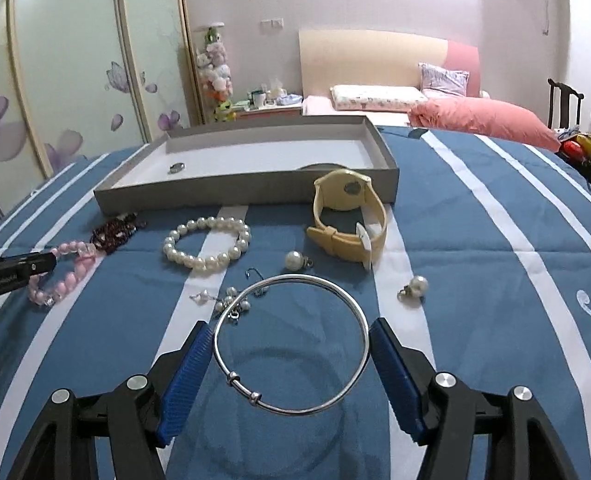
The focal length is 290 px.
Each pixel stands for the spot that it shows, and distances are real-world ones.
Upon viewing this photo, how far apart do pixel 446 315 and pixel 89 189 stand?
19.41 inches

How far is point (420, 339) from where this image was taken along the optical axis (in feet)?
0.465

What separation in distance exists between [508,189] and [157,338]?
38.1 centimetres

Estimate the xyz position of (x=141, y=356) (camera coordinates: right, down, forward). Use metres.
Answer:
(-0.093, 0.069, 0.144)

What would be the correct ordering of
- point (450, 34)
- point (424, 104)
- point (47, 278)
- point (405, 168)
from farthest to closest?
point (450, 34) → point (424, 104) → point (405, 168) → point (47, 278)

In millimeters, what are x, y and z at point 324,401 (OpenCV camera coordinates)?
(14, 77, 121)

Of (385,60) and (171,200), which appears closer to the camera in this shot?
(171,200)

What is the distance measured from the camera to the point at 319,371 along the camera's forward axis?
0.134 meters

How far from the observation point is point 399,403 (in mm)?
71

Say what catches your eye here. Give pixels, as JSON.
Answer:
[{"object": "silver bangle", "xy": [292, 345]}]

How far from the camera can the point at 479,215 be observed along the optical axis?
23.1cm

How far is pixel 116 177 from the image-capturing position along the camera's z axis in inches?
12.12

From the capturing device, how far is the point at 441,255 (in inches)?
7.64

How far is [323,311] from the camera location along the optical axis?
16.5 centimetres

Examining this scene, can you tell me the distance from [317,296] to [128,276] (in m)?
0.150

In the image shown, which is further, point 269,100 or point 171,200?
point 269,100

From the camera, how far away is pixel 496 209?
9.36 inches

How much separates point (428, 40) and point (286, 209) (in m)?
2.308
